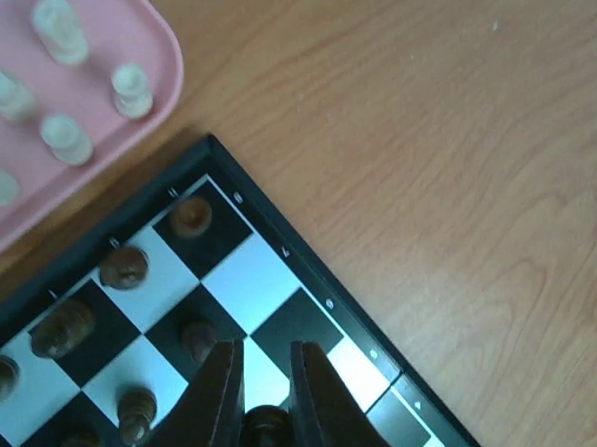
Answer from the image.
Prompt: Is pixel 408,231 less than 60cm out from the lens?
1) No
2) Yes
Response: 2

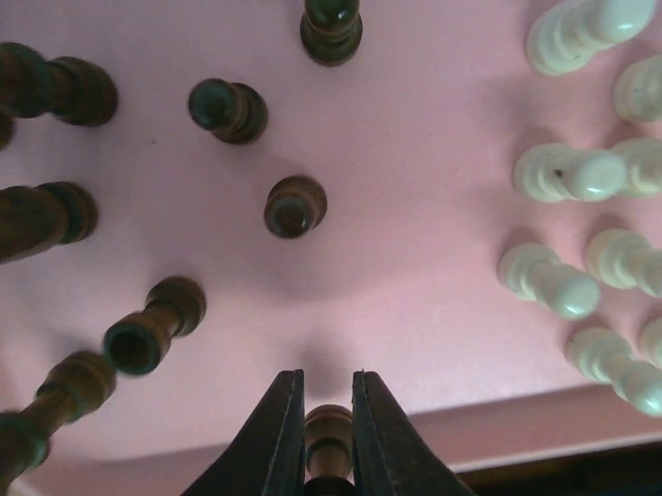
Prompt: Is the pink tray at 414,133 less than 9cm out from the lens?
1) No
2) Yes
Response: 1

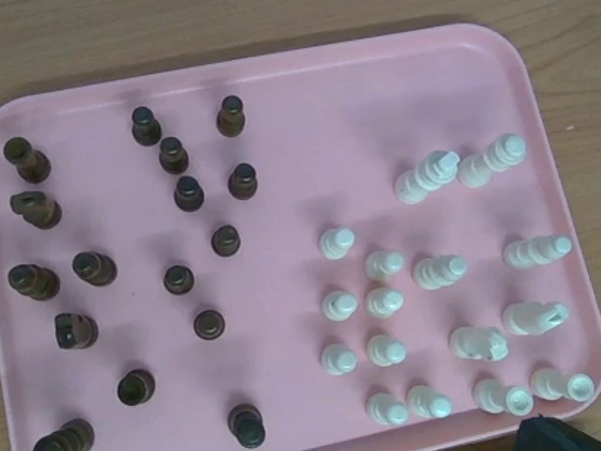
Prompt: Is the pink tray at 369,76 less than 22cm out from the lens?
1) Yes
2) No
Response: 2

